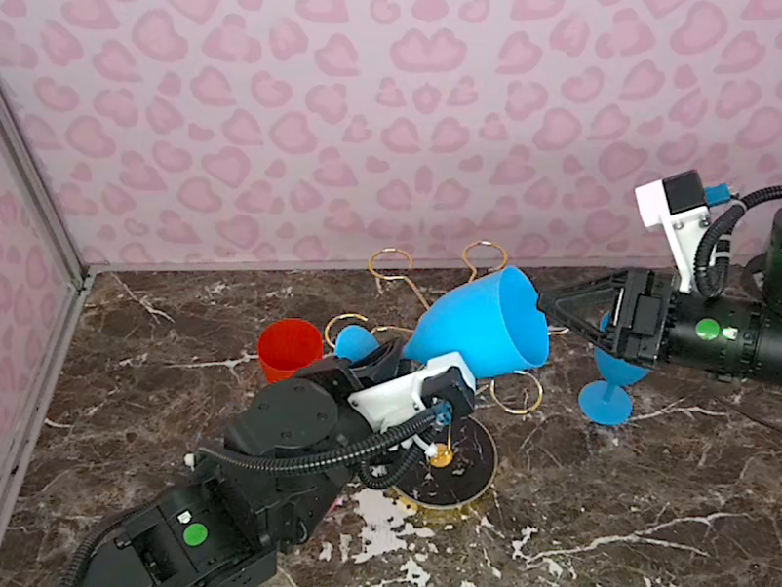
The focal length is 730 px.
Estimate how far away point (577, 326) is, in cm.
54.7
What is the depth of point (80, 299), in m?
1.227
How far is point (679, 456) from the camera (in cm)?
99.9
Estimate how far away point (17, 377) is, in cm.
110.4
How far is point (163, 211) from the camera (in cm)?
117.7
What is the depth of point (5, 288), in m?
1.072
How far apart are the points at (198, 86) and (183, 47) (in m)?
0.059
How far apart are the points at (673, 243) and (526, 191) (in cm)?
64.6
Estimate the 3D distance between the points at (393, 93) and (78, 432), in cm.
65.4
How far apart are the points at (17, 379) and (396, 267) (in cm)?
61.7
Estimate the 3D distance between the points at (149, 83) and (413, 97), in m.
0.367
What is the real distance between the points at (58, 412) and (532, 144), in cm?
80.4
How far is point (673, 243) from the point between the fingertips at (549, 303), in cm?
10.7
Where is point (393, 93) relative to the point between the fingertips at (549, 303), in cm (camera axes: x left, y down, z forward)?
12.3, -31.0, 43.2
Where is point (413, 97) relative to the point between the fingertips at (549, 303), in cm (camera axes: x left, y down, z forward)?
9.4, -30.9, 44.5
